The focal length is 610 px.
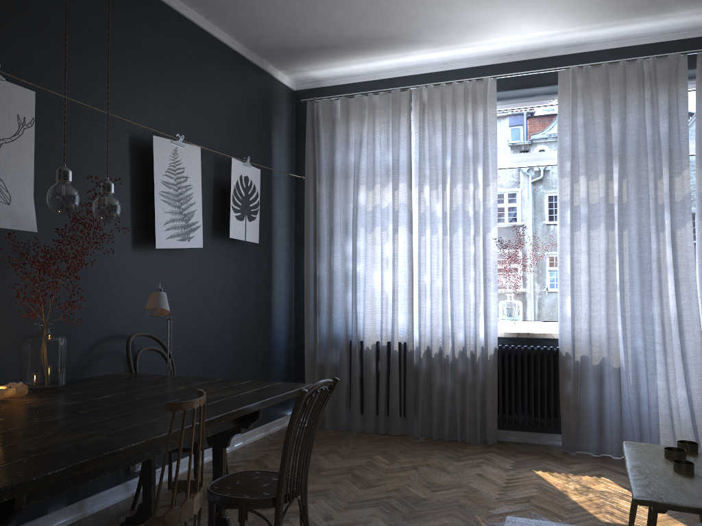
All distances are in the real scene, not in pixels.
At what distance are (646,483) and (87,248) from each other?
7.79 feet

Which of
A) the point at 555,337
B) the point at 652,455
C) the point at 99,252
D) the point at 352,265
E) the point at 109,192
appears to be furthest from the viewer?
the point at 352,265

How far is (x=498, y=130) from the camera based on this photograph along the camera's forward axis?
499 cm

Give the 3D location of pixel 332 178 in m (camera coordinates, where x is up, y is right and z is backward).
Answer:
(0.79, -0.15, -5.11)

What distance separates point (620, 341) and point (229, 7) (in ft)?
11.4

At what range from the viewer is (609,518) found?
10.1 ft

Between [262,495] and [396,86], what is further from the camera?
[396,86]

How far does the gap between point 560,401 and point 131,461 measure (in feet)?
10.8

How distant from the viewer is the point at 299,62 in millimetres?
4916

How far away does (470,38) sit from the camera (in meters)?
4.45

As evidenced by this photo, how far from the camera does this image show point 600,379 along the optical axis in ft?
14.0

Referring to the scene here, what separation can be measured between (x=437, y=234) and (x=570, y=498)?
6.99 feet

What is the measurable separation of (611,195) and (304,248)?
2.52 metres

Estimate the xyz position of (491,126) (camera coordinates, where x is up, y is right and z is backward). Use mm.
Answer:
(1114, 1072, -4623)

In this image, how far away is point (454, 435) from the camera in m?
4.67

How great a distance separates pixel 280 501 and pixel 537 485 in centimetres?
199

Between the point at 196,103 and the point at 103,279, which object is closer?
the point at 103,279

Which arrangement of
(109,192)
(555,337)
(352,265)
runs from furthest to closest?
(352,265), (555,337), (109,192)

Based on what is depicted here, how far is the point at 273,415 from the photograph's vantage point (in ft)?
16.5

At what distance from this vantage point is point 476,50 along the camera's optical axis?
466 centimetres

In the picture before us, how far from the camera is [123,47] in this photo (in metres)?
3.44

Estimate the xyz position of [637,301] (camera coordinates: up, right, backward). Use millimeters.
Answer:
(-201, 1991, -4218)
